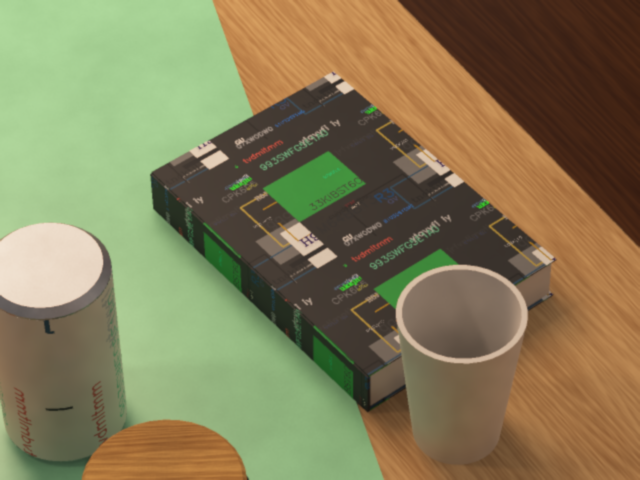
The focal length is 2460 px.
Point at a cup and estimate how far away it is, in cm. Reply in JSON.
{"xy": [459, 328], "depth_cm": 129.5}
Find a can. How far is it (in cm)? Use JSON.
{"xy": [59, 343], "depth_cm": 123.0}
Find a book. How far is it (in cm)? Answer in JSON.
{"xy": [337, 227], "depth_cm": 137.8}
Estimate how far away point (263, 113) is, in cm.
144.2
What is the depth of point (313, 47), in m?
1.527
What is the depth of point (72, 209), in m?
1.431
